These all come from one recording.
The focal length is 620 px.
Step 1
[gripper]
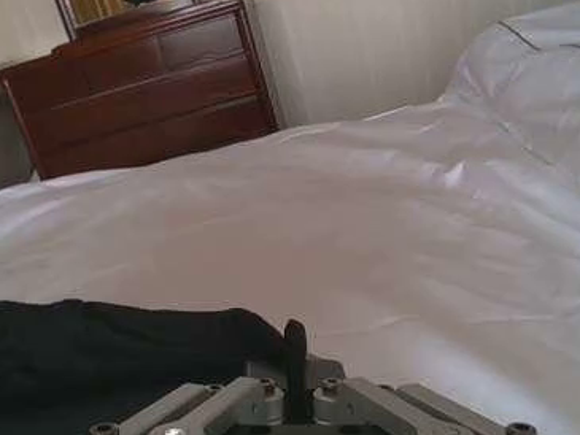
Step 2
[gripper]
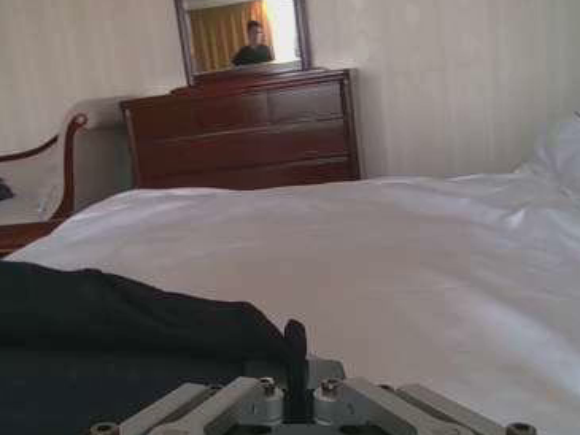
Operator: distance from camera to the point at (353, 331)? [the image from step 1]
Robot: Around 51 cm.
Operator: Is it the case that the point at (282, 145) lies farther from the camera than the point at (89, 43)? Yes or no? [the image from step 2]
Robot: No.
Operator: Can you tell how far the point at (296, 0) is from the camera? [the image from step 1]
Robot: Around 302 cm.
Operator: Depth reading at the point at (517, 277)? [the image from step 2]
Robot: Around 74 cm.
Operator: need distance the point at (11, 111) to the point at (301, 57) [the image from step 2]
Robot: Around 181 cm.
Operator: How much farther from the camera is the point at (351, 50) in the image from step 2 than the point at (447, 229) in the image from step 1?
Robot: 266 cm.
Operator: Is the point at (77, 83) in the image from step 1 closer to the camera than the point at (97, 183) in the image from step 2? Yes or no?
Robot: Yes.
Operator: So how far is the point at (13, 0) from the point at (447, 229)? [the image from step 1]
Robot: Around 303 cm.
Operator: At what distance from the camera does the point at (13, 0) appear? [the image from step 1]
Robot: Around 304 cm.
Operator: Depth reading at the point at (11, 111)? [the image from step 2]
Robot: Around 373 cm.
